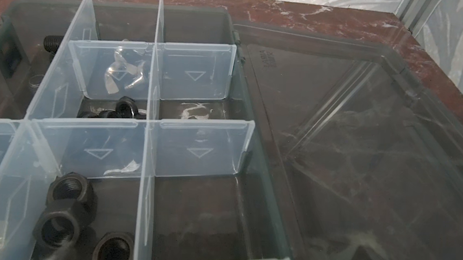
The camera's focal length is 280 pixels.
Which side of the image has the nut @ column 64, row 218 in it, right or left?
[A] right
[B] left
B

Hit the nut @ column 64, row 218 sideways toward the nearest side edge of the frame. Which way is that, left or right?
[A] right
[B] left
B

